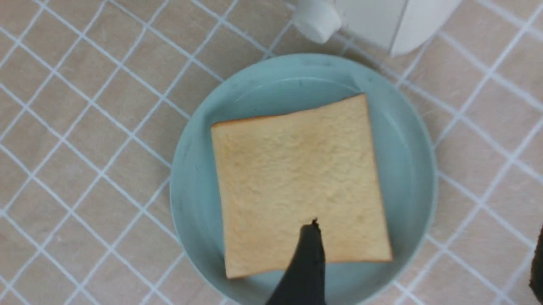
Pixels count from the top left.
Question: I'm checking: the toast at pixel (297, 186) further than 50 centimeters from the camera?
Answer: No

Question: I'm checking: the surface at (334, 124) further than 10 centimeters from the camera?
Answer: Yes

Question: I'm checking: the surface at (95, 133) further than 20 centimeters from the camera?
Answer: Yes

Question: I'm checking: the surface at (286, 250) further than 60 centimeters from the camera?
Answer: No

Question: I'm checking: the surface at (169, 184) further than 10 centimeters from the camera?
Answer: Yes

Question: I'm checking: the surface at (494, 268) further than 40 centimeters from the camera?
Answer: No

